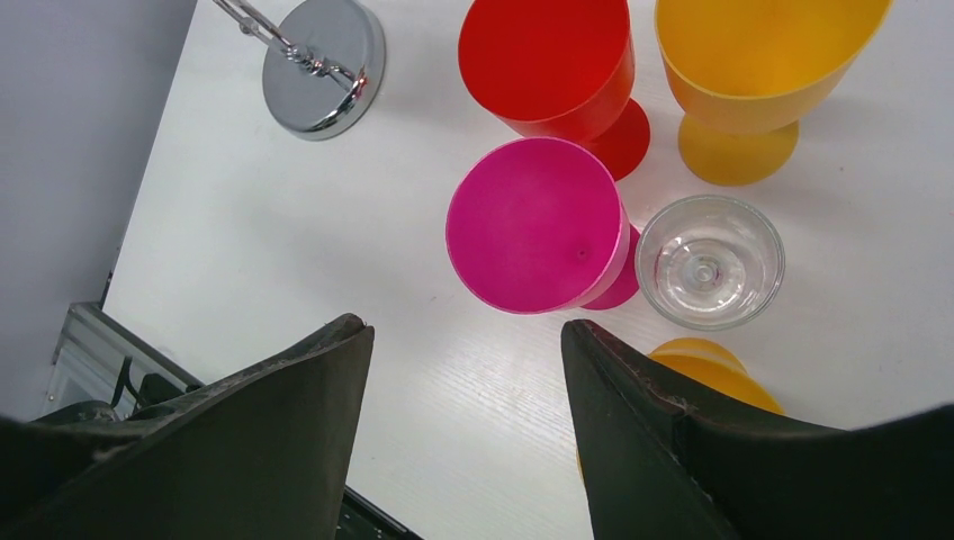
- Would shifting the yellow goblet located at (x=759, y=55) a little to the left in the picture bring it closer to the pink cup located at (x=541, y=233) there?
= yes
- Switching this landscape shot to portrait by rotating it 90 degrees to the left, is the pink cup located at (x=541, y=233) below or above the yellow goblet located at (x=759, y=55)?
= below
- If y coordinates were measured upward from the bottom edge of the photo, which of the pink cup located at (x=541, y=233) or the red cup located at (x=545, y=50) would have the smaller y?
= the pink cup
